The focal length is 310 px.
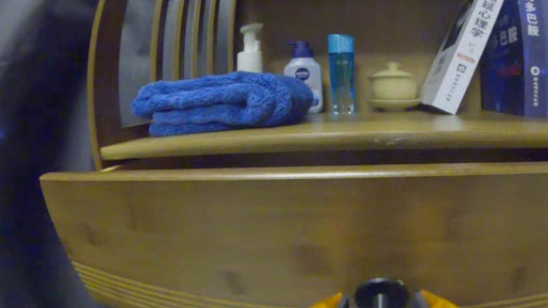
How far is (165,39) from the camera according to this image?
1.241ft

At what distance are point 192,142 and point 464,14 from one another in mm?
407

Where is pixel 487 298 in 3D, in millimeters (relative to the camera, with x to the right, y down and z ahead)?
(107, 90, 118)

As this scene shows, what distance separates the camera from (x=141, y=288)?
0.652ft

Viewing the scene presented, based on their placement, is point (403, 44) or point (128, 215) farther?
point (403, 44)

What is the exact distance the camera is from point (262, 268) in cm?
15.6

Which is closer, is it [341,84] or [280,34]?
[341,84]

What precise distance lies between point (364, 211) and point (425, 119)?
0.642 ft

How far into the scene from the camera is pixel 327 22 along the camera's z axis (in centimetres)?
52.2

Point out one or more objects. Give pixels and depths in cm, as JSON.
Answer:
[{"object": "countertop shelf", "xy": [422, 133], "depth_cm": 18.5}, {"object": "folded blue towel", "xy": [223, 100], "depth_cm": 28.6}, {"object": "small lidded cup", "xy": [393, 84], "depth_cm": 40.2}, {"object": "blue tube", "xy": [340, 72], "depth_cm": 44.6}, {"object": "white pump bottle", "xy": [250, 50], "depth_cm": 50.4}]

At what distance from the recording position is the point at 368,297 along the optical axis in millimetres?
128

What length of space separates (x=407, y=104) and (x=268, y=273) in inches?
13.81

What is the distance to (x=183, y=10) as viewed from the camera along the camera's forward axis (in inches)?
15.36

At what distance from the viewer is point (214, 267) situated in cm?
16.7

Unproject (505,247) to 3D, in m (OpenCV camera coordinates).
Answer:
(0.109, 0.052, 0.112)

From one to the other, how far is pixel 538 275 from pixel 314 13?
570 mm

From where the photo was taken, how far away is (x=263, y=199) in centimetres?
14.8

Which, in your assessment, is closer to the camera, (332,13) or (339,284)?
(339,284)
